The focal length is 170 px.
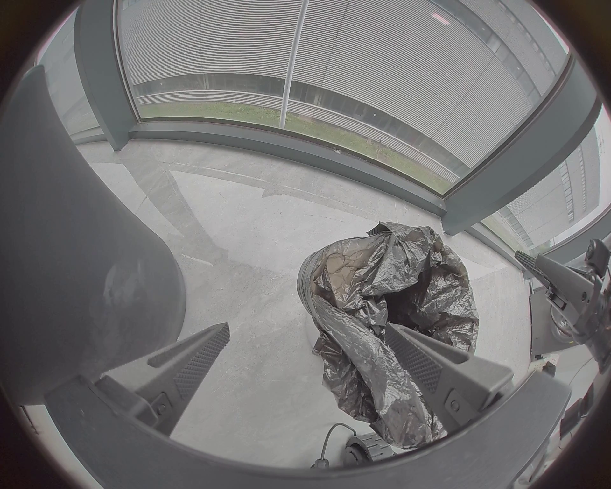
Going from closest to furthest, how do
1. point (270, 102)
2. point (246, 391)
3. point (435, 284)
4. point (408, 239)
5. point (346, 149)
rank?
point (408, 239)
point (435, 284)
point (246, 391)
point (270, 102)
point (346, 149)

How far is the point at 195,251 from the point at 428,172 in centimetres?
81.2

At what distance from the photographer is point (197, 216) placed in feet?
1.240

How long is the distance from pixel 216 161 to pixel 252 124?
187 millimetres

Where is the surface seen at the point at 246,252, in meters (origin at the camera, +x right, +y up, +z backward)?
(-0.140, -0.016, -0.372)

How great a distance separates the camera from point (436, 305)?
0.607 feet

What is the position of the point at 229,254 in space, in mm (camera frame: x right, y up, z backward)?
(-177, -22, -361)

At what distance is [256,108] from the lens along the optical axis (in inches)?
16.95

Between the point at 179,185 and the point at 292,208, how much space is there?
35.6cm

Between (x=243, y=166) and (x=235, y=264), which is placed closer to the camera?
(x=235, y=264)

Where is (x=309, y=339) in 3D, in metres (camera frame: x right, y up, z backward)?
(0.007, -0.204, -0.325)

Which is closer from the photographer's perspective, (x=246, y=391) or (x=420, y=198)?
(x=246, y=391)

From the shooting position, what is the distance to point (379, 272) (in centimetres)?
12.2

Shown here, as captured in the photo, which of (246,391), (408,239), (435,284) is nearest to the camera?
(408,239)

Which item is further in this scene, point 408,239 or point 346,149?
point 346,149

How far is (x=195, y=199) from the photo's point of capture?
395mm

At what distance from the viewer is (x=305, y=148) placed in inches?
19.39

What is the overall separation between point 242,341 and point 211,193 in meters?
0.388

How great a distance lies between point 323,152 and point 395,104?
27.4 centimetres

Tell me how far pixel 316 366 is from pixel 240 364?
159 mm

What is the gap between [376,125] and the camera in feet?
1.398

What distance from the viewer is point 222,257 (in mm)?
355

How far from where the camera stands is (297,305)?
351mm
